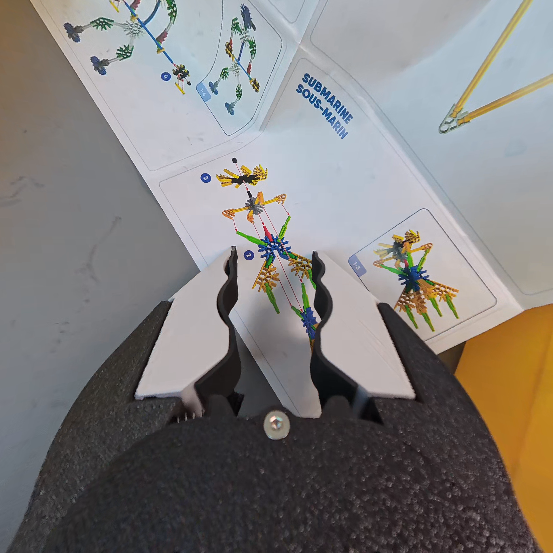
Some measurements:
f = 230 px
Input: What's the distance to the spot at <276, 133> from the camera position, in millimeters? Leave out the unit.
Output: 159
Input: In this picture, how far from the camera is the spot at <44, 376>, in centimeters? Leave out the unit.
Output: 12.3
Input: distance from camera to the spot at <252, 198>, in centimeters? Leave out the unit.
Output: 16.1
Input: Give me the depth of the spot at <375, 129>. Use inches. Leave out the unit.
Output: 5.1
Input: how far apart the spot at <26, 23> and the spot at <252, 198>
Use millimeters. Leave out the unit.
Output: 197
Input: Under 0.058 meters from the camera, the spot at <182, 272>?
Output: Nope.
